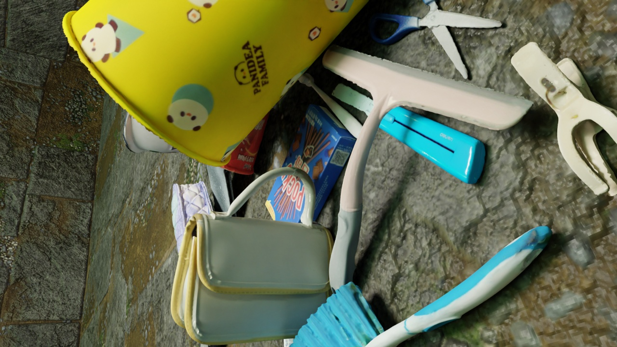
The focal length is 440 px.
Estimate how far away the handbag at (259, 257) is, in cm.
45.4
